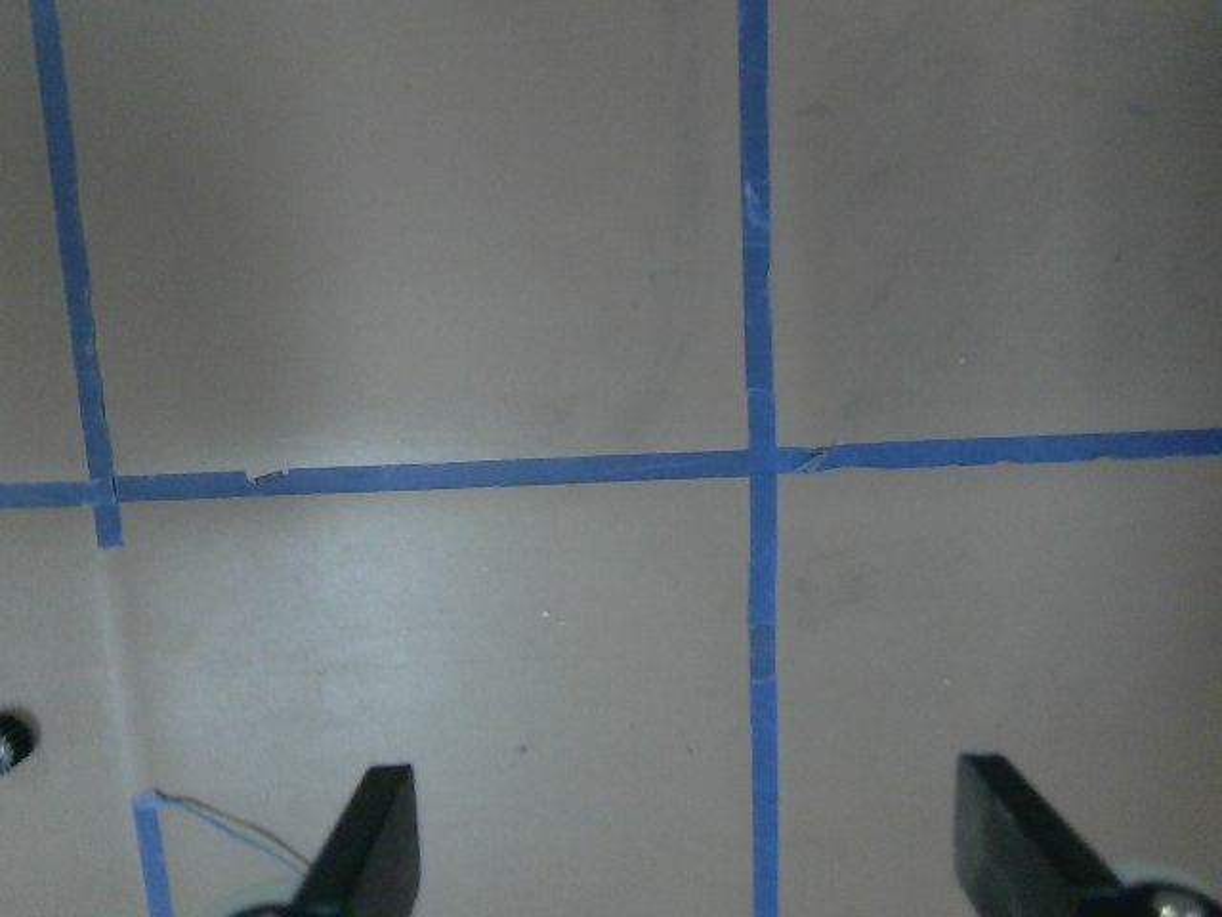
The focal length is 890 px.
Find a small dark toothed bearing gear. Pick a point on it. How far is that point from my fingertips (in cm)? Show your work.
Where the fingertips would meet: at (680, 778), depth ~ 16.0 cm
Small dark toothed bearing gear: at (14, 734), depth ~ 34.6 cm
Ahead = object depth - fingertip depth = 34.6 - 16.0 = 18.6 cm
Right of the fingertips ~ -24.7 cm
Down from the fingertips ~ 5.1 cm
Straight-line distance = sqrt(ahead**2 + right**2 + down**2) = sqrt(18.6**2 + (-24.7)**2 + 5.1**2) = 31.3 cm
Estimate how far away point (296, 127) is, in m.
0.31
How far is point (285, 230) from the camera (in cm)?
31.6
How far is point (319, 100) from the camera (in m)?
0.31
